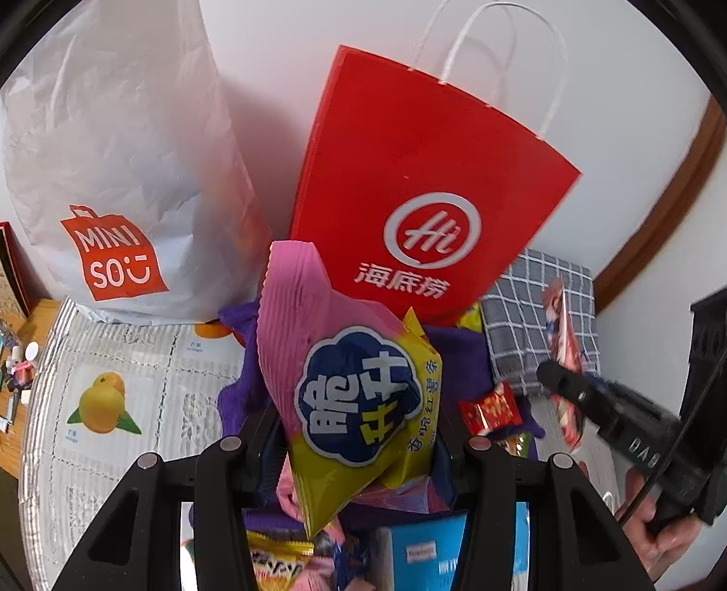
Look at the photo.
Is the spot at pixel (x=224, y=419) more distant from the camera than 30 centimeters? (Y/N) N
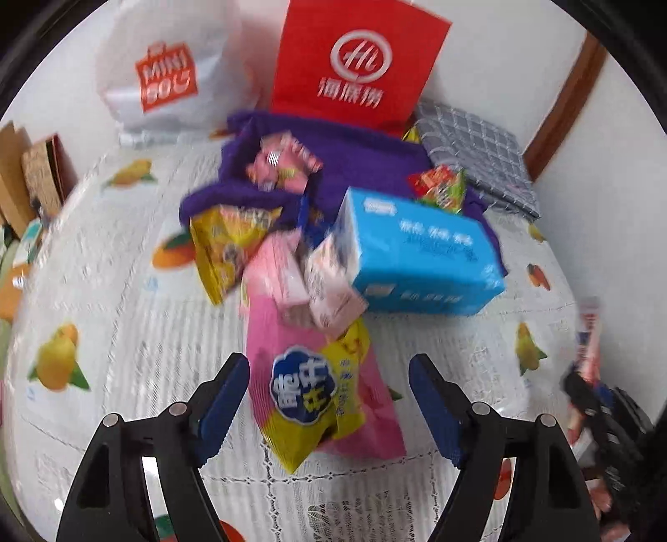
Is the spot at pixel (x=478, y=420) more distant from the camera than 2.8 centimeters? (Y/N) Y
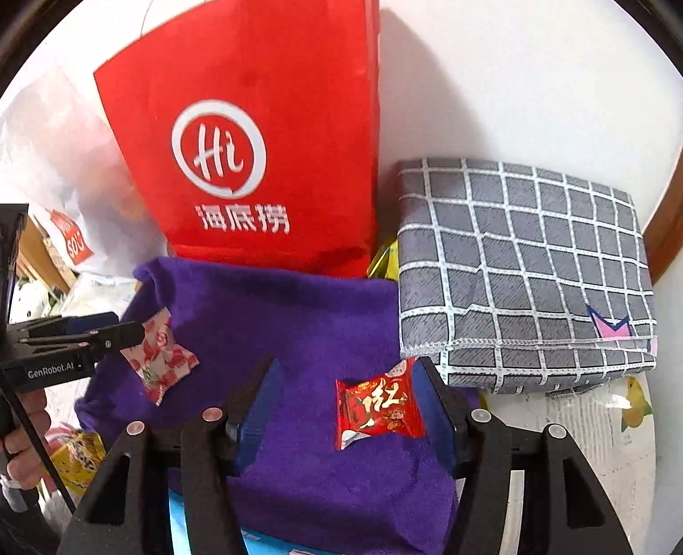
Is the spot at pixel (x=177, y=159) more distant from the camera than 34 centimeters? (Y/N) N
